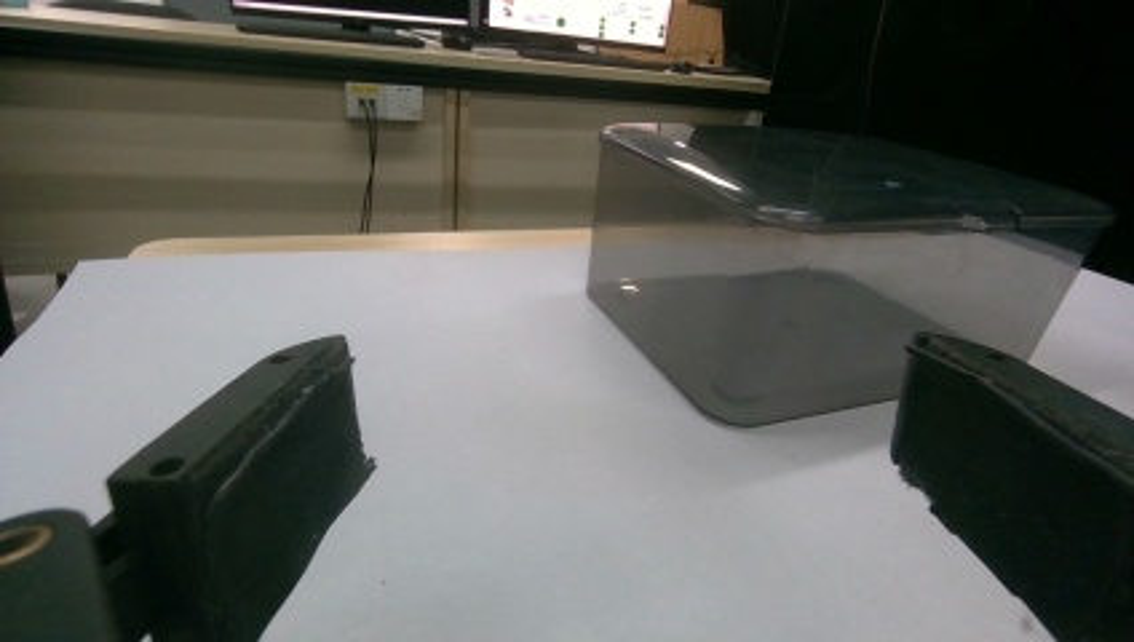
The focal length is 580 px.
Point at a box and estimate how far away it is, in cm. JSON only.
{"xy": [830, 274], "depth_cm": 22.9}
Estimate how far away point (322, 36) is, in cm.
141.8
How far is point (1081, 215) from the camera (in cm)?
27.5
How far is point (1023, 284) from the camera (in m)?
0.29
